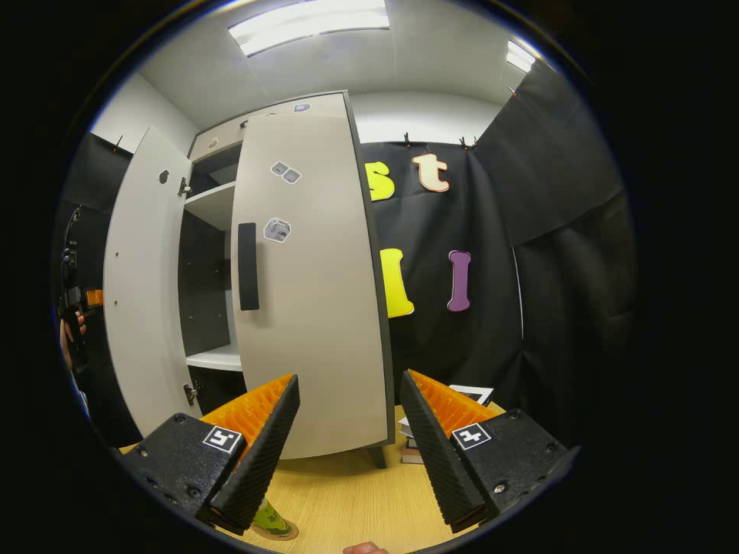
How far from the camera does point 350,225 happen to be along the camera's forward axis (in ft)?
1.19

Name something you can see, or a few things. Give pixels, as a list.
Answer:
- round brown coaster (287, 532)

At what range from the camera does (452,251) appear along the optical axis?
88.6 cm

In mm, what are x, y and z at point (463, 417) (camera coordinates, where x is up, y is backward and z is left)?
(-74, -83, -48)

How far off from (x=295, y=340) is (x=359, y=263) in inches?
6.46

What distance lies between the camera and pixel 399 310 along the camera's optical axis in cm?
85.1

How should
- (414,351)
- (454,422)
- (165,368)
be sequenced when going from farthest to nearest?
1. (414,351)
2. (165,368)
3. (454,422)

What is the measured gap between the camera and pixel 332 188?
1.189 ft

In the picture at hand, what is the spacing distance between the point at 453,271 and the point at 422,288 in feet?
0.51

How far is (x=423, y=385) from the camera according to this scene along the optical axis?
0.400 feet

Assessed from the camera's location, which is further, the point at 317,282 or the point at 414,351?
the point at 414,351

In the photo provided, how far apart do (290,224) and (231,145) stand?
399 mm

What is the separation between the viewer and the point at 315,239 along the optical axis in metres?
0.34

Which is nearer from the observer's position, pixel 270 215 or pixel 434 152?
pixel 270 215

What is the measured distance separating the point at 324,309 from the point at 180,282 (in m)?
0.43

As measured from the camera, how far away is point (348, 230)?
36.2cm

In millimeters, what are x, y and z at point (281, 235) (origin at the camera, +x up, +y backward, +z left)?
(72, -327, 129)

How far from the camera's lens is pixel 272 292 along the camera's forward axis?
0.31 meters
